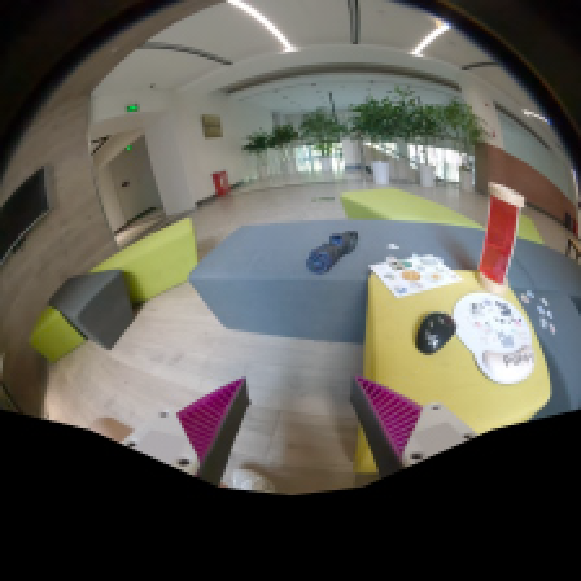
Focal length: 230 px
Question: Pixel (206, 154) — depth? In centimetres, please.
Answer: 427.8

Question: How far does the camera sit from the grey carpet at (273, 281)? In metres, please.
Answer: 0.707

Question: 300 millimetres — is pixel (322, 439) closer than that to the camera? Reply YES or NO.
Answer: NO

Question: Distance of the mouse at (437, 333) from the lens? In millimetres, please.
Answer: 309

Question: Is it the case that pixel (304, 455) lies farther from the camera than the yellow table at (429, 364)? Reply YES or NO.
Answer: YES

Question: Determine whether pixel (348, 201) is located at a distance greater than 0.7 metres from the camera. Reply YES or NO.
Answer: YES

